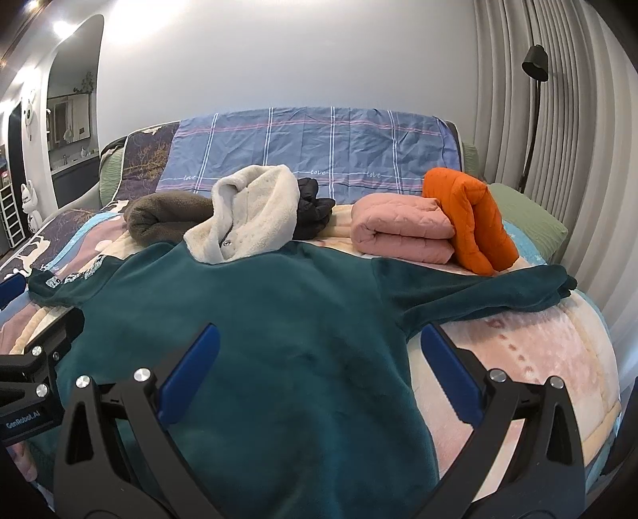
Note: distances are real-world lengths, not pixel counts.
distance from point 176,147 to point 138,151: 13.3 inches
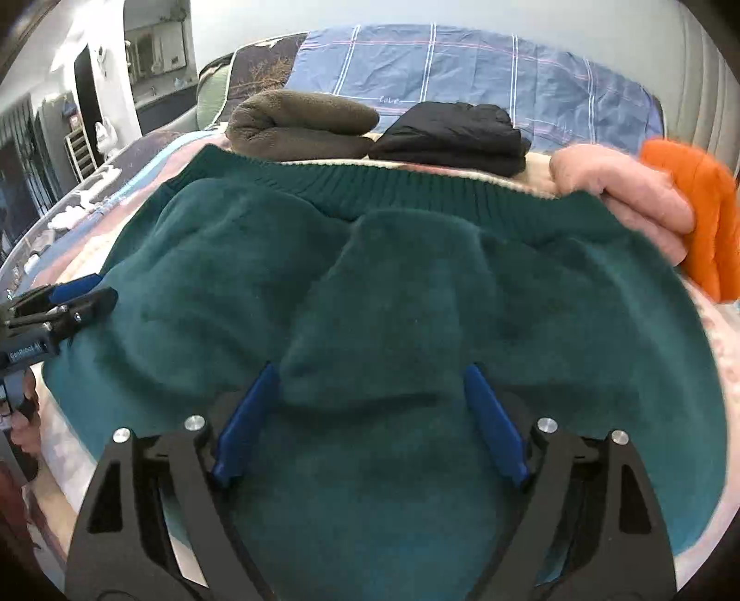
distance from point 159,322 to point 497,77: 43.8 inches
